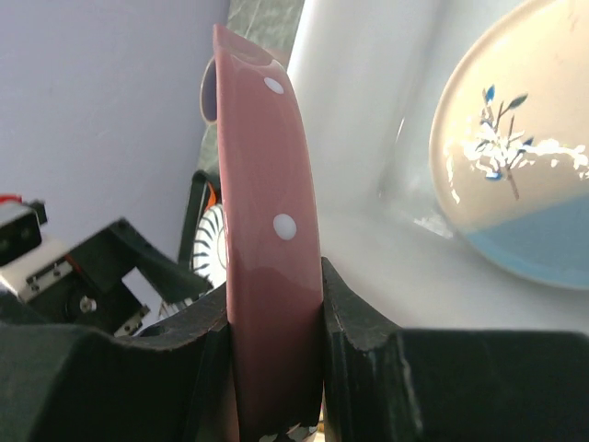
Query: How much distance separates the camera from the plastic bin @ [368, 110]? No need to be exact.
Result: I'd estimate 0.33 meters.
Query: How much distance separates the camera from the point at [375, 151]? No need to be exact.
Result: I'd estimate 0.36 meters.
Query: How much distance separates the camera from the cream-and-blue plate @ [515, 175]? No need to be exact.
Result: I'd estimate 0.27 meters.
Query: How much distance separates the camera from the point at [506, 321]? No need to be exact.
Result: I'd estimate 0.23 meters.
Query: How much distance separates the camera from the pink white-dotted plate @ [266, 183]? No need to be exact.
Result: I'd estimate 0.09 meters.
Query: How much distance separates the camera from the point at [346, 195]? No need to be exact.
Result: I'd estimate 0.36 meters.
